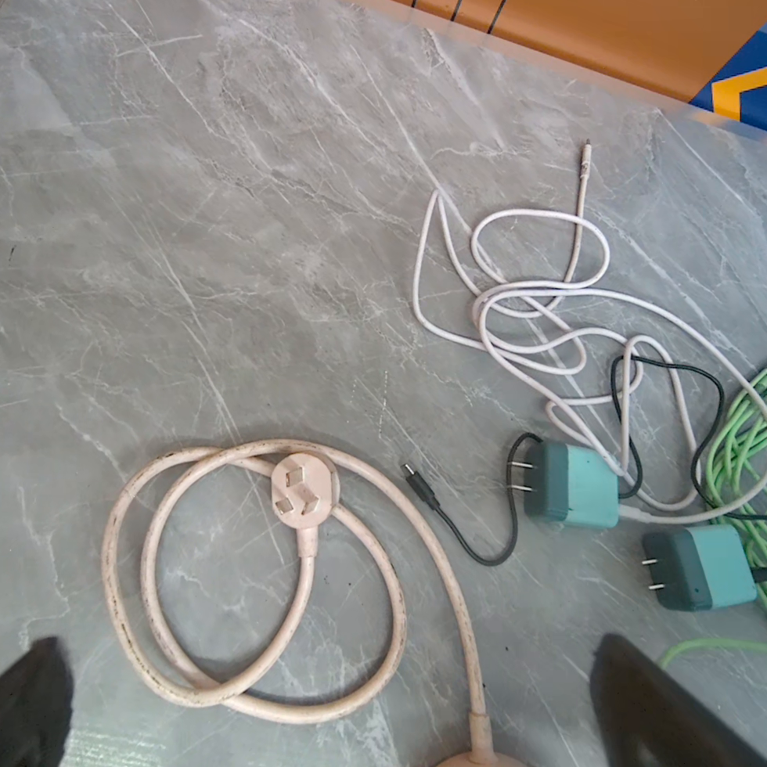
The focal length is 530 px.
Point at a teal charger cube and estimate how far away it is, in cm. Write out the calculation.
Location: (574, 484)
Edge pixels: (568, 524), (581, 447)
Apparent size = sqrt((581 - 568)^2 + (524 - 447)^2) = 78 px
True size ≈ 4.2 cm
Depth = focal length * true size / apparent size = 530 * 4.2 / 78 = 28.5 cm
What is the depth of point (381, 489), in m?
0.292
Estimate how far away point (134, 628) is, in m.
0.261
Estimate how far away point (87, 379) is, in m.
0.296
